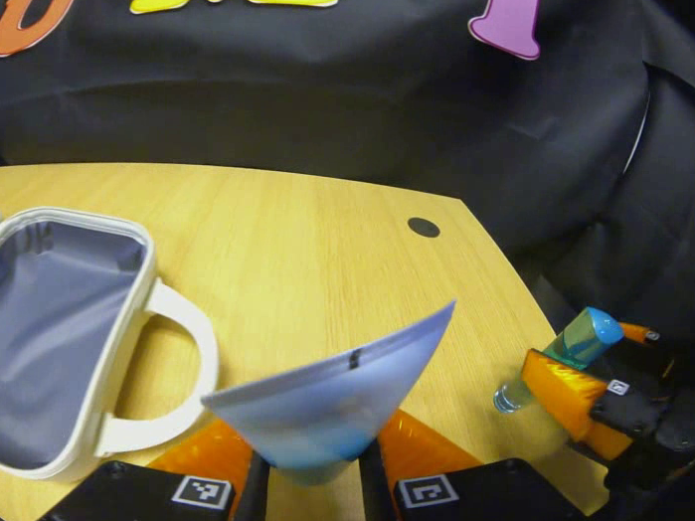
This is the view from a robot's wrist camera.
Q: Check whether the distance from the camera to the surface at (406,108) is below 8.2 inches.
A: no
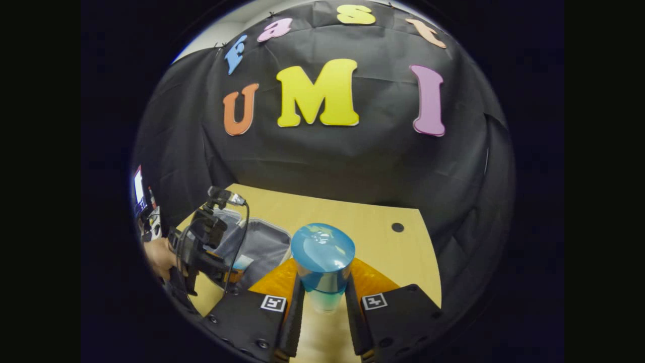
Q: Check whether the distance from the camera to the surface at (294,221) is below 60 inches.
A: yes
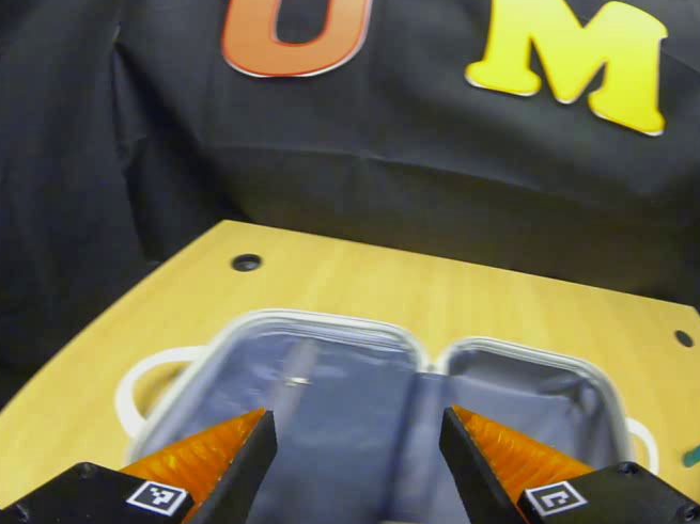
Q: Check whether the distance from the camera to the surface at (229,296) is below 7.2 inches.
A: no
